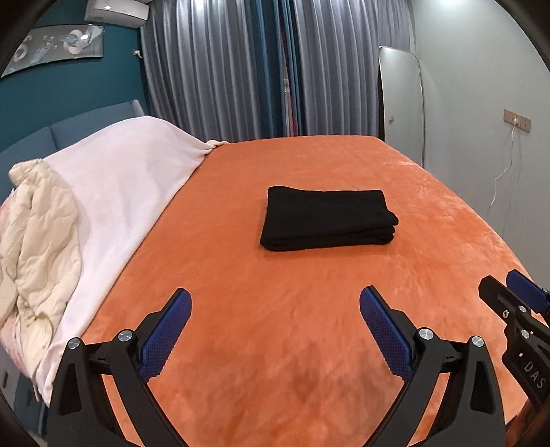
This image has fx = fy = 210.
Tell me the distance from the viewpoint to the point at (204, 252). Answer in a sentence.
In this image, the depth of the point at (204, 252) is roughly 18.7 inches.
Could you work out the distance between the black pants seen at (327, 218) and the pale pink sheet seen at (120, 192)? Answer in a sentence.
The black pants seen at (327, 218) and the pale pink sheet seen at (120, 192) sit about 25.3 inches from each other.
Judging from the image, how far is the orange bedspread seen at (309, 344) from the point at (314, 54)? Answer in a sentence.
The 3D distance between the orange bedspread seen at (309, 344) and the point at (314, 54) comes to 83.2 inches.
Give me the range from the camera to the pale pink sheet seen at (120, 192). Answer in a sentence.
The range from the camera to the pale pink sheet seen at (120, 192) is 22.2 inches.
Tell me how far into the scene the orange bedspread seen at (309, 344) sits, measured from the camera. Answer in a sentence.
The distance between the lens and the orange bedspread seen at (309, 344) is 10.8 inches.
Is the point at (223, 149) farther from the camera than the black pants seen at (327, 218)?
yes
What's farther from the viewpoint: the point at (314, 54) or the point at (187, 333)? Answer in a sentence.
Of the point at (314, 54) and the point at (187, 333), the one farther from the camera is the point at (314, 54).
